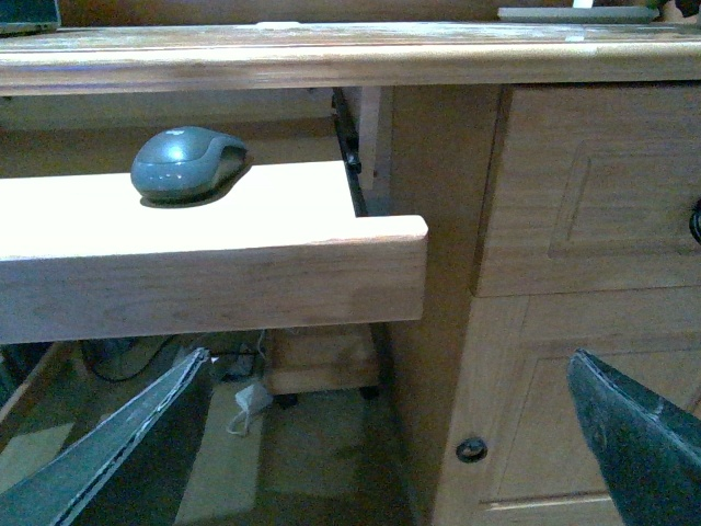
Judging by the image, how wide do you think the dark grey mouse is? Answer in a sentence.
I'd estimate 0.075 m.

